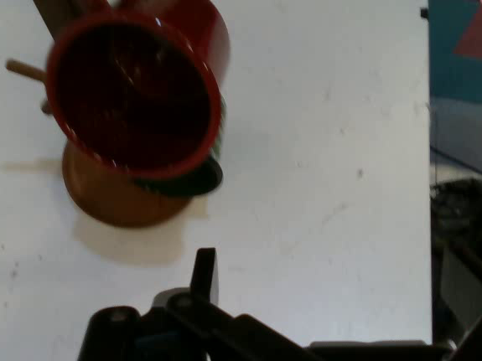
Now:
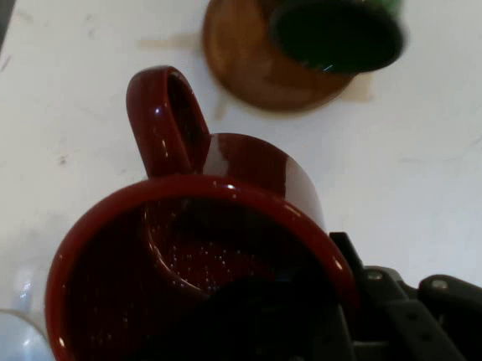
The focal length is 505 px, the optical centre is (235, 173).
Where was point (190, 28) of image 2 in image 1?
[53, 156]
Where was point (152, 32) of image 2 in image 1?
[16, 157]
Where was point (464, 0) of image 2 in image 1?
[276, 140]
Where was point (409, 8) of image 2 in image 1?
[235, 145]
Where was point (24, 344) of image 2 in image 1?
out of view
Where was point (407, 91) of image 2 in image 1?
[235, 210]
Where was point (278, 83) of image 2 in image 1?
[130, 203]
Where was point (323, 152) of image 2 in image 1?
[168, 262]
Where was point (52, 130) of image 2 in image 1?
out of view
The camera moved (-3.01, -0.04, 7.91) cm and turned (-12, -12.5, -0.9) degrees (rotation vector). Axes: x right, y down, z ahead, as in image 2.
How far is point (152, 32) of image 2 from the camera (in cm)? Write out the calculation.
Match in image 1: (16, 157)
Lens distortion: small
With the camera's turn undone = (16, 157) rotated by (12, 12.5, 0.9) degrees = (134, 51)
Shift in y = 51 − 32 = 19 px
Pixels from centre = 51 − 173 = -122 px
Depth = (focal length × move down − pixels from centre × move ahead) ÷ shift = (505 × (-0.04) − (-122) × 7.91) ÷ 19 = (-20.2 − (-965.02)) ÷ 19 = 944.82 ÷ 19 = 49.7 cm
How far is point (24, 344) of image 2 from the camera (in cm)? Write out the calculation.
Match in image 1: out of view, so can't triangulate
Depth ≈ 44.2 cm
